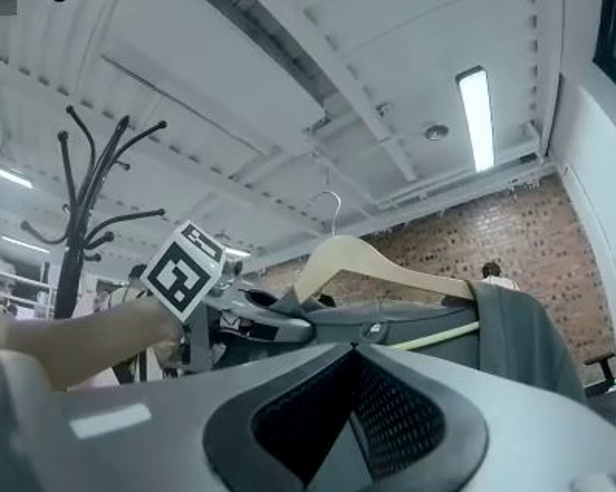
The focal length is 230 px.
Between the spot at pixel (384, 33) and the spot at pixel (403, 314), the one more in the foreground is the spot at pixel (403, 314).
Measured from the camera, the farther of the spot at pixel (421, 65) and the spot at pixel (393, 110) is the spot at pixel (393, 110).
The depth at the spot at pixel (318, 169) is 2.6 meters.
